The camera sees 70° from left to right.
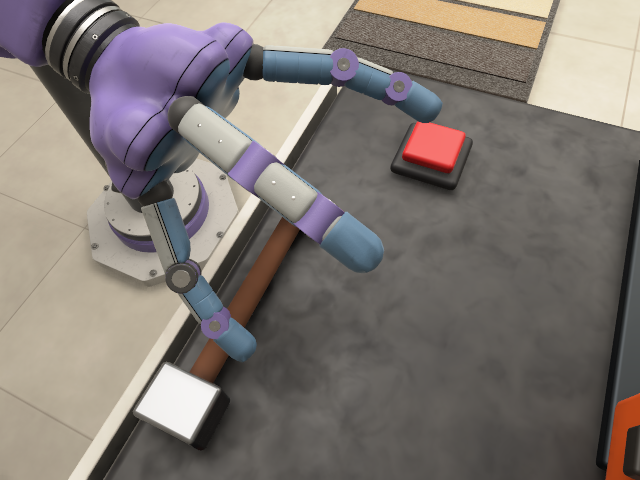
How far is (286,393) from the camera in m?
0.380

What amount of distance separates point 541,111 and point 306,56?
1.121ft

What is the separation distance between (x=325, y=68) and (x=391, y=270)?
7.88 inches

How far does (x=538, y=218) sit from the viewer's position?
1.484 feet

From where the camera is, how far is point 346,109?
0.544 meters

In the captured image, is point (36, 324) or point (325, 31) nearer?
point (36, 324)

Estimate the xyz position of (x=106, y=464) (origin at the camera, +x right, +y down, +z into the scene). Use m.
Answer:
(-0.182, 0.191, 0.389)

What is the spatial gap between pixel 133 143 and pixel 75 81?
0.079 m

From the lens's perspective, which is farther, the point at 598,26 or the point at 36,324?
the point at 598,26

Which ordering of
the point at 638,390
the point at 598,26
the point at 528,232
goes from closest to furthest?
the point at 638,390 < the point at 528,232 < the point at 598,26

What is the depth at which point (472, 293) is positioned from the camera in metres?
0.416

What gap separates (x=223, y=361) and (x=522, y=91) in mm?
1832

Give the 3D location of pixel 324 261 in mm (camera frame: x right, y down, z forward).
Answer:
(4, 21, 441)

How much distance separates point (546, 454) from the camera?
0.346 metres

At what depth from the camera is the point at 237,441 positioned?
363 millimetres

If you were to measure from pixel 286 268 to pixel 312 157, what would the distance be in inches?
5.51

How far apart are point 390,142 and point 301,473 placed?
34.5 cm

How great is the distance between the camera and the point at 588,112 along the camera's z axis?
1780 millimetres

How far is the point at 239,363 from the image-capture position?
39.5cm

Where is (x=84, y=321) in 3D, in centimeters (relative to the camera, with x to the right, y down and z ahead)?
(-74.7, 25.9, 145.0)

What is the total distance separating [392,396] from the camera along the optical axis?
37.4 centimetres

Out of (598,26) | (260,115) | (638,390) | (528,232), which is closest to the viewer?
(638,390)

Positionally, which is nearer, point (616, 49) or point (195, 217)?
point (195, 217)
